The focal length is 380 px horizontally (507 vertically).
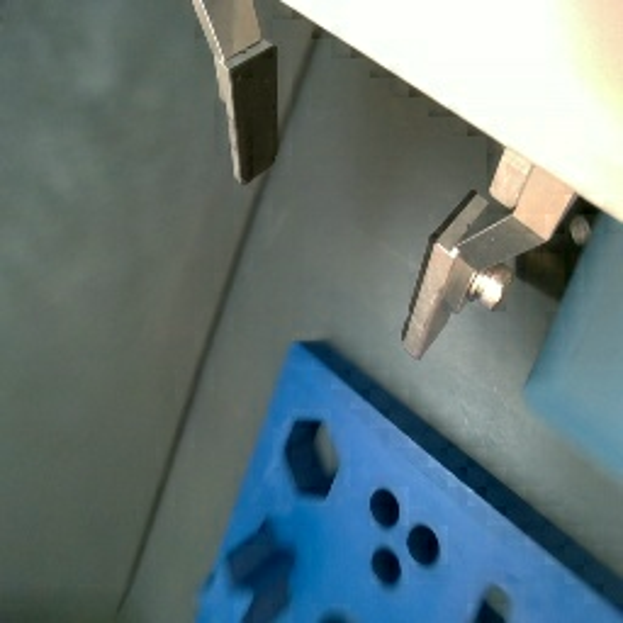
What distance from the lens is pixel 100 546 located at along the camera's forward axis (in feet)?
1.288

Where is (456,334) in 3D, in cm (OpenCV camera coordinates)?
(10.5, 1.1, 26.3)

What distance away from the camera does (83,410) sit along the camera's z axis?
35.2 cm

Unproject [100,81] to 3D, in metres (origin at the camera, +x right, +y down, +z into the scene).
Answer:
(-0.156, -0.134, 0.289)

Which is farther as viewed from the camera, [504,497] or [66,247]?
[66,247]

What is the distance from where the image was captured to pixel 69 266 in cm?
31.8

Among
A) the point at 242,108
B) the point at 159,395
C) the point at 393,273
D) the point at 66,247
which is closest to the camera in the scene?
the point at 242,108

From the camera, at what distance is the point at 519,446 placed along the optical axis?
0.794 ft

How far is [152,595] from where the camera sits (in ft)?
1.316

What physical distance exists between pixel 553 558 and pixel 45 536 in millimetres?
430

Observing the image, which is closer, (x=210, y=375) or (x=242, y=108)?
(x=242, y=108)

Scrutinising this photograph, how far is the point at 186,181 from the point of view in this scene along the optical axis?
32.3cm

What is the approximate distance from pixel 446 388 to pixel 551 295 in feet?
0.257

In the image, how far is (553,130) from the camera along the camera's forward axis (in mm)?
63

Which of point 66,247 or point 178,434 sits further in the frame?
point 178,434

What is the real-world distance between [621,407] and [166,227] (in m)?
0.314

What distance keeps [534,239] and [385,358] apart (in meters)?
0.199

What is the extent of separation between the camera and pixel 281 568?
0.251 m

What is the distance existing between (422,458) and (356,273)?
12.0 cm

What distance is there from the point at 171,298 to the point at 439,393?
23.6 centimetres

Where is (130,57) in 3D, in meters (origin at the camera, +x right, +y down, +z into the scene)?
(-0.134, -0.148, 0.290)

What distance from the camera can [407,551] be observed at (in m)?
0.225

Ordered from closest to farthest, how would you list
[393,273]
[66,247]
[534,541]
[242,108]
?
[242,108], [534,541], [393,273], [66,247]
